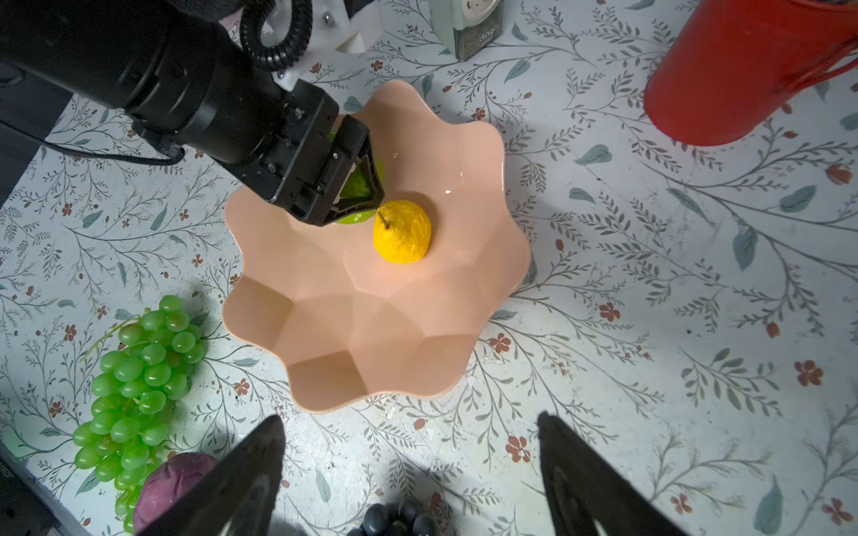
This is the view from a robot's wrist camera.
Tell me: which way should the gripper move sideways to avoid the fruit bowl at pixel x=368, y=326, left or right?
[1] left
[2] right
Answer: 2
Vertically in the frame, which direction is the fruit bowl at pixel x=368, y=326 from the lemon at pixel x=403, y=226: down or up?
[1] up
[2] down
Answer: 2
